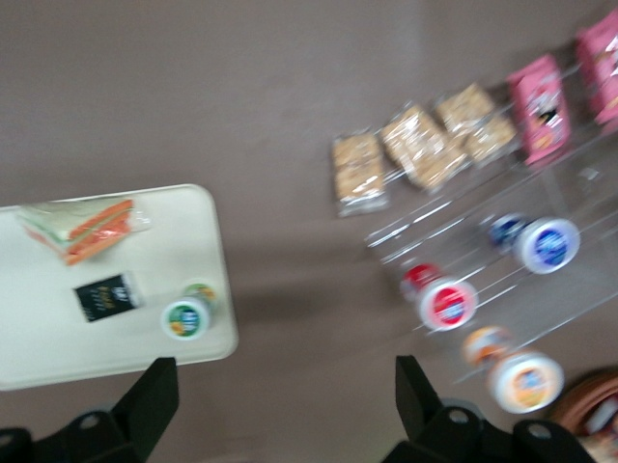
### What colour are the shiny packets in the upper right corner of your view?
The packets in the upper right corner are pink.

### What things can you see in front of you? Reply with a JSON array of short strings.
["wrapped sandwich", "pale tray", "small black packet", "small bottles with white lids", "clear plastic rack", "clear-wrapped tan snacks", "pink packets", "brown round container", "black gripper fingers"]

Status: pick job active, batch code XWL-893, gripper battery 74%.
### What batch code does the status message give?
The batch code is XWL-893.

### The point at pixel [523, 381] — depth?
about 347 mm

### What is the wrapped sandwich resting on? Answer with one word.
Tray

